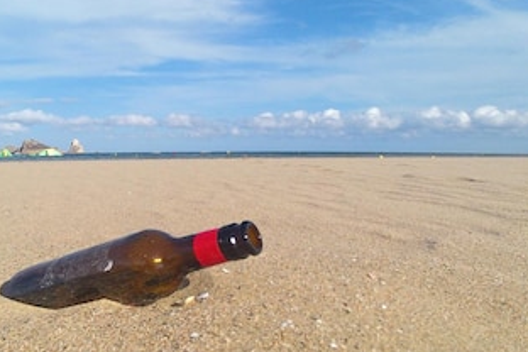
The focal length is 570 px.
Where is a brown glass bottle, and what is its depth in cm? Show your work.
Pixel: (131, 266)
Endpoints: (2, 293), (259, 239)
Size in the image = sqrt((259 - 2)**2 + (293 - 239)**2) = 263 px
Physical size ~ 24.1 cm
Depth = focal length * physical size / size in the image = 570 * 24.1 / 263 = 52.2 cm
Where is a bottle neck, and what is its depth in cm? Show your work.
Pixel: (227, 244)
Endpoints: (193, 251), (261, 236)
Size in the image = sqrt((261 - 193)**2 + (251 - 236)**2) = 70 px
Physical size ~ 5.5 cm
Depth = focal length * physical size / size in the image = 570 * 5.5 / 70 = 44.8 cm
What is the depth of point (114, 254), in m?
0.524
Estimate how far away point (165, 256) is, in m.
0.511
